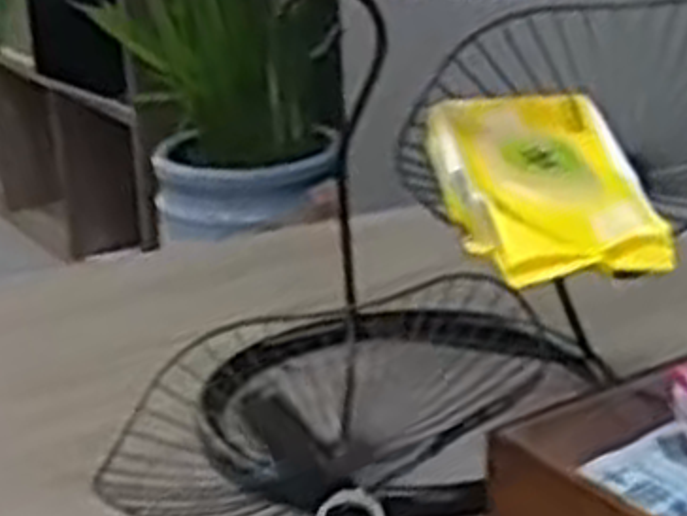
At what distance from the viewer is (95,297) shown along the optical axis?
109.7 cm

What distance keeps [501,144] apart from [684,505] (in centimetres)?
23.3

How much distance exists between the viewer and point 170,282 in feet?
3.596

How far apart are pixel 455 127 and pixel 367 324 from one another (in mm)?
144

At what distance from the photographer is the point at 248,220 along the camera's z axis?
2.456m

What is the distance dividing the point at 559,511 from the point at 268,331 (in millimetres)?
256

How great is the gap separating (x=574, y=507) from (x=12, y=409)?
50.6cm

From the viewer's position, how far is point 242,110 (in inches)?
98.76

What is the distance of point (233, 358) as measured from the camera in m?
0.885

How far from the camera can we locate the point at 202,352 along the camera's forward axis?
2.900 ft

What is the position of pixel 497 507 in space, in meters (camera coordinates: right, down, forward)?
(0.076, 0.124, 0.739)

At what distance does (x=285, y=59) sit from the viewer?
246.4cm

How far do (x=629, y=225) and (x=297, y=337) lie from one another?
227 millimetres

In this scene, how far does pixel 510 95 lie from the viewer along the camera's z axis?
36.74 inches

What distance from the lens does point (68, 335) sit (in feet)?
3.556

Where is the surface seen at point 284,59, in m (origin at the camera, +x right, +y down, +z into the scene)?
(-0.099, -0.328, 2.466)

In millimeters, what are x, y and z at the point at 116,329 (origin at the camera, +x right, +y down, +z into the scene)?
(-165, 52, 1078)

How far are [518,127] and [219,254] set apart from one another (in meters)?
0.312
